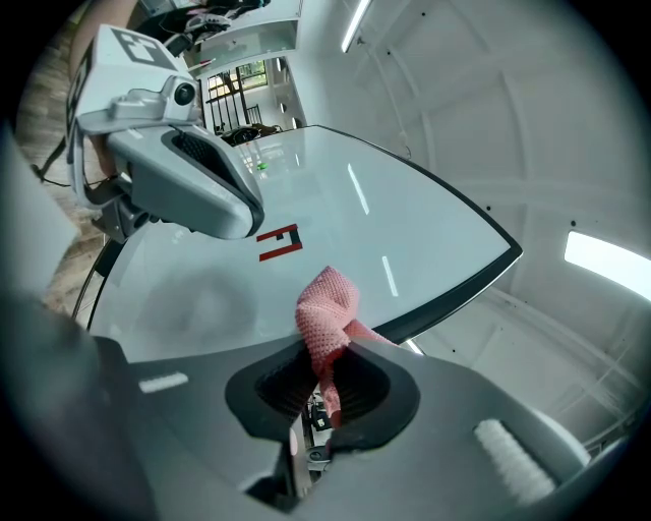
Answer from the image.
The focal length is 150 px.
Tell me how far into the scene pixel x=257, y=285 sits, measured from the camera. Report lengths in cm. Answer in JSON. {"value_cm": 14.8}
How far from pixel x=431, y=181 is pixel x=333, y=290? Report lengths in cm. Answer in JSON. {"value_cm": 29.8}
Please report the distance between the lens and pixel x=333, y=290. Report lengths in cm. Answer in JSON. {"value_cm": 10.9}
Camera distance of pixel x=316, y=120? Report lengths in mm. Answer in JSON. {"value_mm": 2809}
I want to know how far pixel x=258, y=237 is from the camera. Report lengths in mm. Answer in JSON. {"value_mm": 191}
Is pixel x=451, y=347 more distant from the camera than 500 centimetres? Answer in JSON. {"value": false}
